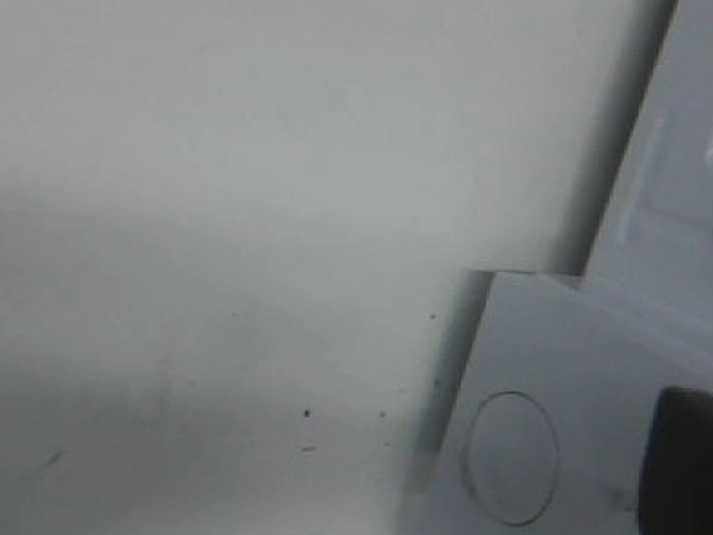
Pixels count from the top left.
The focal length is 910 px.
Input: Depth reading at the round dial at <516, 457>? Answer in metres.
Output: 0.263 meters.
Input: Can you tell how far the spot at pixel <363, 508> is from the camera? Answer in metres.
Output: 0.305 meters.
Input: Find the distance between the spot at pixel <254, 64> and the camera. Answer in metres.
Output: 0.239 meters.
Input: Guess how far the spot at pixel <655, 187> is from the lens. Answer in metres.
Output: 0.256 meters.
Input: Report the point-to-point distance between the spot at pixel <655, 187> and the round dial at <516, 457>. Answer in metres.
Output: 0.085 meters.
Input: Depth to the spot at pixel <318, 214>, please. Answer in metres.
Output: 0.263 meters.
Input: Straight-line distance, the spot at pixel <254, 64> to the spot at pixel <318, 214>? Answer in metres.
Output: 0.048 meters.
